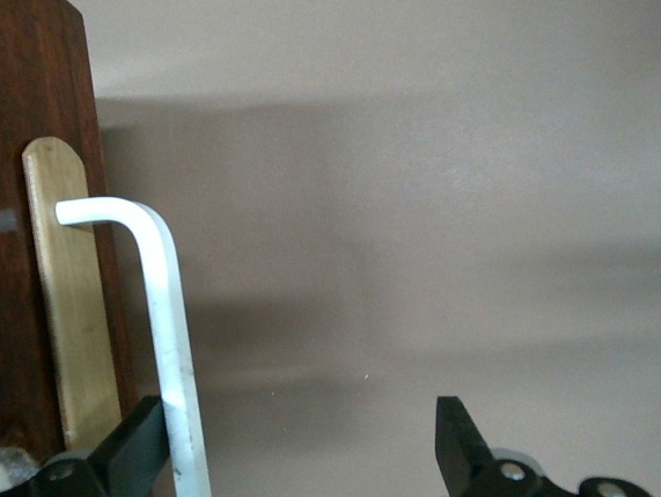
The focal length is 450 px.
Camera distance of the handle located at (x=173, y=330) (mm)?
138mm
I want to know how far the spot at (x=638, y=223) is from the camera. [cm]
27.3cm
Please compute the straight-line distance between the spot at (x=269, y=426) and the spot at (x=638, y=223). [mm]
265mm
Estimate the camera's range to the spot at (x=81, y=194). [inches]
6.3in
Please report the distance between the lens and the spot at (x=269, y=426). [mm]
291mm
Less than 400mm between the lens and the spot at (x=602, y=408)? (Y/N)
Y
